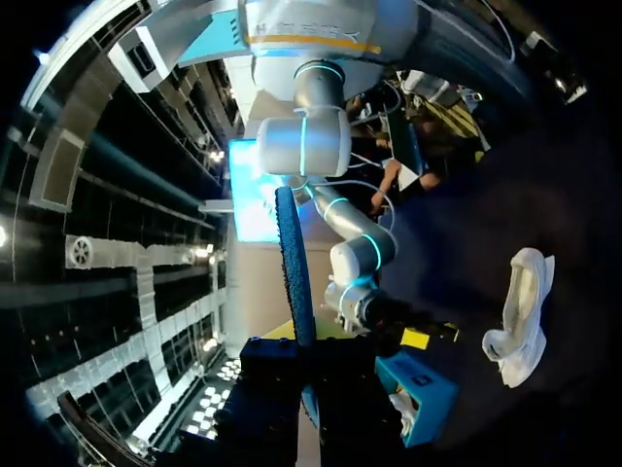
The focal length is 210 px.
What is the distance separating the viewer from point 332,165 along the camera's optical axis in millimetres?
366

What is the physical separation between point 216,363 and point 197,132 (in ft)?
25.17

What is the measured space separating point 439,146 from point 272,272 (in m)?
2.11

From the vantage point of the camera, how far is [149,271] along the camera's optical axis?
332.6cm

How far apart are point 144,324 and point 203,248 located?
3605 millimetres

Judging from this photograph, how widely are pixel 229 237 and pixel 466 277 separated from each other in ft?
23.01

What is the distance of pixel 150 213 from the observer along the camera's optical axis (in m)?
3.77

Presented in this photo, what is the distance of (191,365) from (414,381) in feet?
22.17

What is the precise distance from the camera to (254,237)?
2093mm

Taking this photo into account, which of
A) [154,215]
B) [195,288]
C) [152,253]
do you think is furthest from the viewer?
[195,288]

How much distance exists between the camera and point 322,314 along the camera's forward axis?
243.0 cm

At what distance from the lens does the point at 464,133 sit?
1.10 metres

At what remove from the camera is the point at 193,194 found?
5.41 metres

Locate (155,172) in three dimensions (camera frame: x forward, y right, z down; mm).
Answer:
(3634, -3577, -1524)

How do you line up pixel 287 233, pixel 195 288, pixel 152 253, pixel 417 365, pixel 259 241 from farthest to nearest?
pixel 195 288 > pixel 152 253 > pixel 259 241 > pixel 417 365 > pixel 287 233

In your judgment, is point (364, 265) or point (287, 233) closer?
point (287, 233)

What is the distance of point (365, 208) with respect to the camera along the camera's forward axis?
4.454 ft

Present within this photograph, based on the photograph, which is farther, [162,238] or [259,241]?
[162,238]

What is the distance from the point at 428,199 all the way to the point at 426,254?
0.652 ft

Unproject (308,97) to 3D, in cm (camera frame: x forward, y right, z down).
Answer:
(36.6, -0.2, -30.0)

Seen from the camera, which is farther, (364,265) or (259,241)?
(259,241)

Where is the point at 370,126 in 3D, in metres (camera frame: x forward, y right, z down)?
(1.774, 0.611, -1.107)

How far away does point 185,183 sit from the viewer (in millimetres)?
4910
